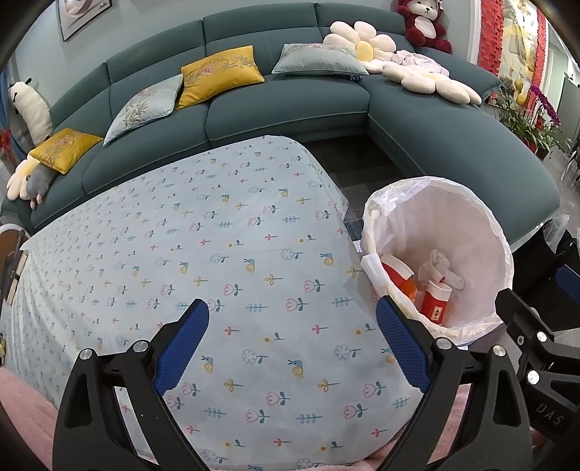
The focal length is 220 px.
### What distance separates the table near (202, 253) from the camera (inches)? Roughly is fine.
12 inches

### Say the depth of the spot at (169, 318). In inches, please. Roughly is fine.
9 inches

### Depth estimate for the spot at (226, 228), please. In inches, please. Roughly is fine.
13 inches

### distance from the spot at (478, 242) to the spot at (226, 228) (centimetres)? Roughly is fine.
42 centimetres

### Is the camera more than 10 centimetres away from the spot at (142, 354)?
nope

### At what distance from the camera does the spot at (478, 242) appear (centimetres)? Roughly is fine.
28 centimetres

